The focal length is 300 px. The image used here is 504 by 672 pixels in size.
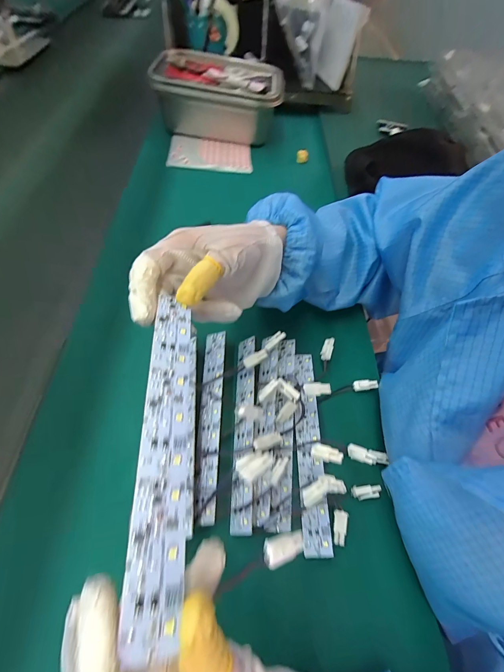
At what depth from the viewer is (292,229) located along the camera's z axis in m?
0.29

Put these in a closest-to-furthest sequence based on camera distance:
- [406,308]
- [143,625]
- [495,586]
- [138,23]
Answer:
[143,625] → [495,586] → [406,308] → [138,23]

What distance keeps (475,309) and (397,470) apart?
4.98 inches

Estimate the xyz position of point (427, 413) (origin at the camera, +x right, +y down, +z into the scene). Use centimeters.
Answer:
(13.0, 5.8, 21.7)

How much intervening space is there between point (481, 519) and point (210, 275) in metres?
0.23

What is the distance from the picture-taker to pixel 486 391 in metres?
0.19

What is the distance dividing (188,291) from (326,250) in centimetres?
16.9

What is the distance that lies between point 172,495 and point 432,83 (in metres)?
1.04

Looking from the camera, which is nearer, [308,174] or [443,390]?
[443,390]

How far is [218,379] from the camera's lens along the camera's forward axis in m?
0.32

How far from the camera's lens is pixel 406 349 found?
34.9 centimetres

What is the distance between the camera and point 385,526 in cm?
27.2

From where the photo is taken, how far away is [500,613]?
159 millimetres

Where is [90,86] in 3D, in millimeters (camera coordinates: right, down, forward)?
(-410, -635, 823)

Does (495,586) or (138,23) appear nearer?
(495,586)

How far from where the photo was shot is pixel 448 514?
188 mm

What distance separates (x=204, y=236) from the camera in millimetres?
238

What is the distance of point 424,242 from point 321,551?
29.6cm

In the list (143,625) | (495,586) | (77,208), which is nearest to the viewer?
(143,625)

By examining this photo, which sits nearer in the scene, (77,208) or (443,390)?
(443,390)

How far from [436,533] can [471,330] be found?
0.454ft

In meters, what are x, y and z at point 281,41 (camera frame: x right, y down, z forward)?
(0.078, -0.749, 0.808)

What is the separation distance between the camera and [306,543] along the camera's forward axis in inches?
9.75
